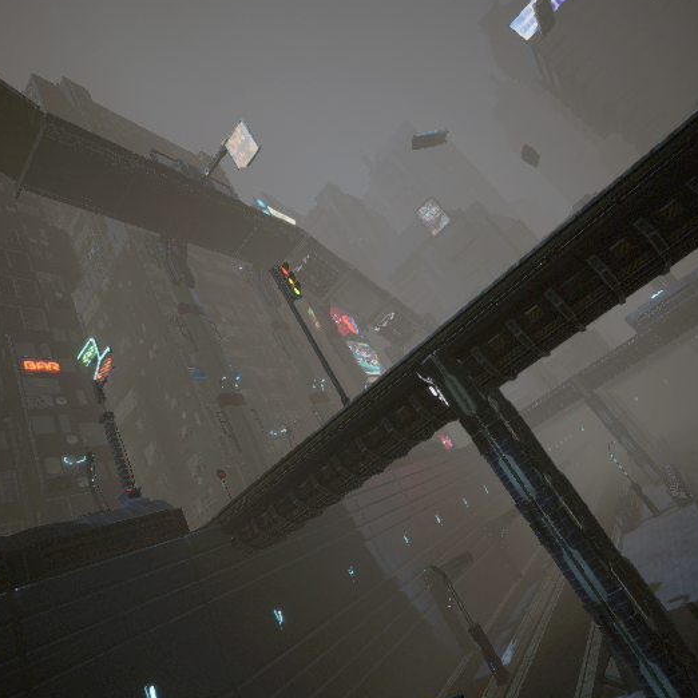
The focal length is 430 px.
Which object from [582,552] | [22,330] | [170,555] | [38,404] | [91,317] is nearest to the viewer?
[582,552]

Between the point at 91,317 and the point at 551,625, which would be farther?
the point at 91,317

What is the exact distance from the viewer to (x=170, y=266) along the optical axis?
120 feet

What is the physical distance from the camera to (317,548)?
22.5 m

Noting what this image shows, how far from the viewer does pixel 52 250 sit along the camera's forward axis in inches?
1524

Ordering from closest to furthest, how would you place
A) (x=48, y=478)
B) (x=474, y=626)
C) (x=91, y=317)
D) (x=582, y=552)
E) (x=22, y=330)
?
1. (x=582, y=552)
2. (x=474, y=626)
3. (x=48, y=478)
4. (x=22, y=330)
5. (x=91, y=317)

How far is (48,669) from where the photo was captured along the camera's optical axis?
484 inches

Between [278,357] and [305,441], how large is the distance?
124 ft

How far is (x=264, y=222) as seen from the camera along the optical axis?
1682 inches

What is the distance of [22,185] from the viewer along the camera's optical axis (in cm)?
2867

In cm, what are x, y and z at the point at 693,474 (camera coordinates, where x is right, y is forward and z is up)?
(3215, 3948, -1170)

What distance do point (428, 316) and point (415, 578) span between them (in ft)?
124

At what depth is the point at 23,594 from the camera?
13015 mm

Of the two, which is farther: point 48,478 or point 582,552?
point 48,478

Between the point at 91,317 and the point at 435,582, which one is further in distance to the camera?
the point at 91,317

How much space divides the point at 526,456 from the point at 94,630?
15128 millimetres

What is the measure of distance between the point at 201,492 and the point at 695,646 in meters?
33.1

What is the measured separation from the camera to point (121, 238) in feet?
151

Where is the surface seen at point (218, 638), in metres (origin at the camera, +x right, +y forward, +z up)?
(-5.10, 16.28, -11.33)

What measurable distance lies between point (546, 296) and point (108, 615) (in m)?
17.6

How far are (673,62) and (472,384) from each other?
76.3 m

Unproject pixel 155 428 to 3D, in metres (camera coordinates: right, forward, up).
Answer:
(-17.02, 37.46, -7.05)

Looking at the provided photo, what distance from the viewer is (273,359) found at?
52150 mm
